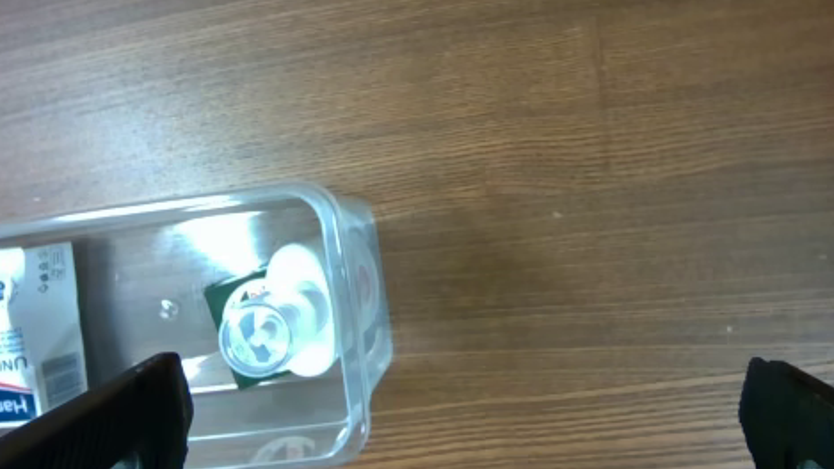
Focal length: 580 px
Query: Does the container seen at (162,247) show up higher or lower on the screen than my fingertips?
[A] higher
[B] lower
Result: [A]
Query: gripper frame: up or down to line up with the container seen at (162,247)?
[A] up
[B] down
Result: [B]
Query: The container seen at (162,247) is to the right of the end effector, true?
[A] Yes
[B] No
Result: [B]
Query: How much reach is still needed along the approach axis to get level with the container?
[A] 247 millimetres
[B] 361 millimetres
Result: [A]
